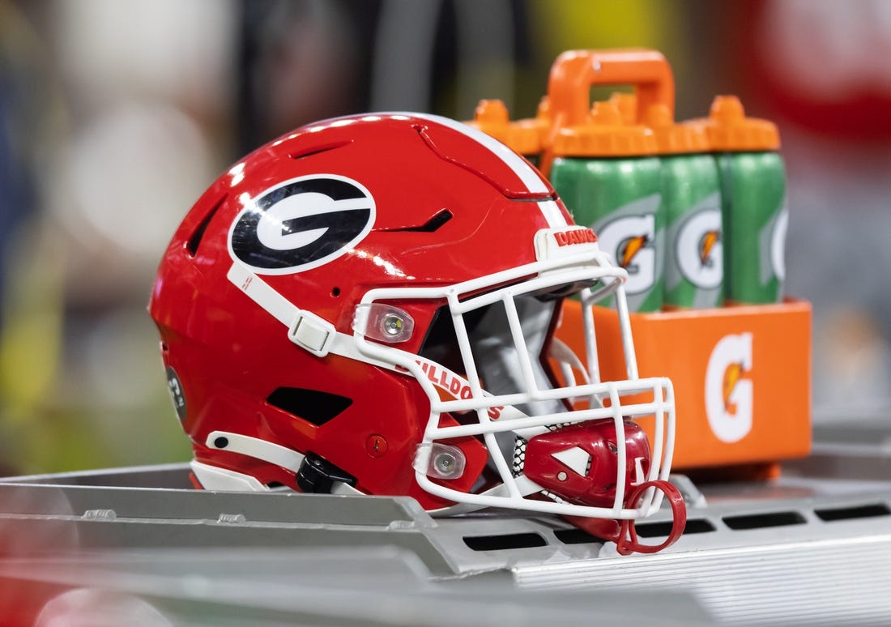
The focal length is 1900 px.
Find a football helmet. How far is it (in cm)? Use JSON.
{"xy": [402, 330], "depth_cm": 120.0}
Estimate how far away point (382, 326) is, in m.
1.200
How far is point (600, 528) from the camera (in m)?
1.220
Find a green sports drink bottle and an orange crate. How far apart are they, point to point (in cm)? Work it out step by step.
Green sports drink bottle: at (748, 202), depth ≈ 139.4 cm
Orange crate: at (719, 376), depth ≈ 137.5 cm
Difference in the image plane ≈ 13.0 cm
Depth difference = 139.4 - 137.5 = 1.9 cm
Straight-line distance = √(difference in the image plane² + depth difference²) = √(13.0² + 1.9²) = 13.1 cm
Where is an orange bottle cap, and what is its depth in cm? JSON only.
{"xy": [605, 135], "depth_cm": 134.6}
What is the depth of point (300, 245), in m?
1.218
